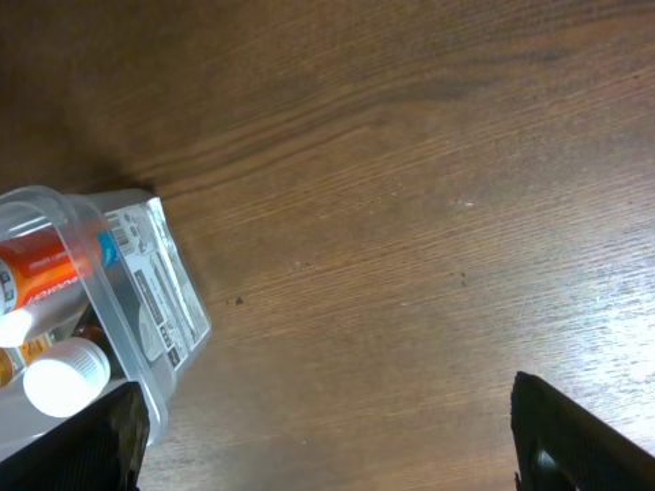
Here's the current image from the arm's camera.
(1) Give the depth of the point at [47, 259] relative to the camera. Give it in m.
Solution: ~0.177 metres.
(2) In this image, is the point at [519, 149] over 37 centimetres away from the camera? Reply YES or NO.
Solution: NO.
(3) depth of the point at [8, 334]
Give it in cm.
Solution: ~19.5 centimetres.
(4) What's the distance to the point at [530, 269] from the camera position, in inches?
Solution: ~10.3 inches.
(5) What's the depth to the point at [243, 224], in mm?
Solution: ~276 millimetres.
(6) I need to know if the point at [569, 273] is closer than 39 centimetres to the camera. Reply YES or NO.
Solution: YES.
